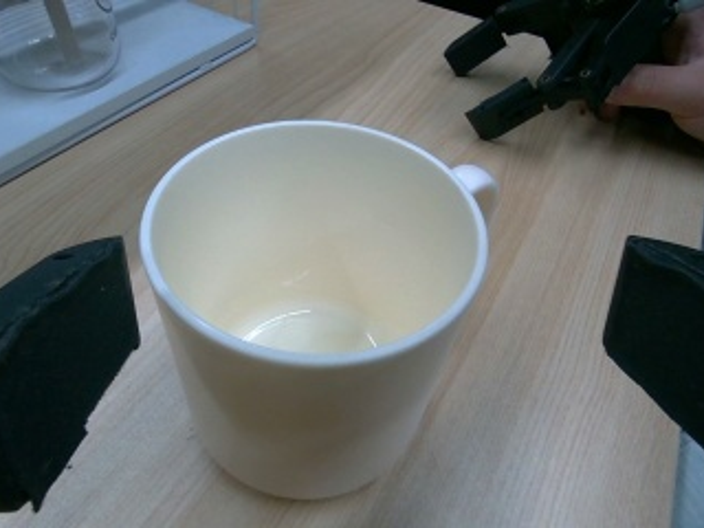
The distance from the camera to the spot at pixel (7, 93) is 26.5 cm.
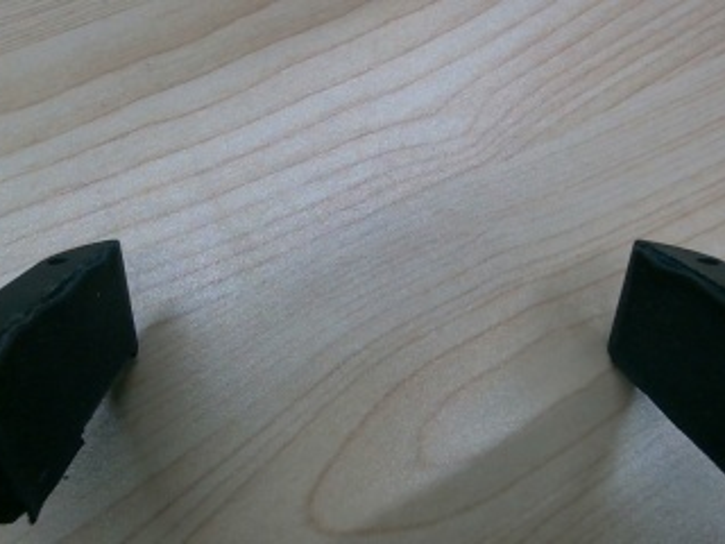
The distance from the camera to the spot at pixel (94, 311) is 7.1 cm.
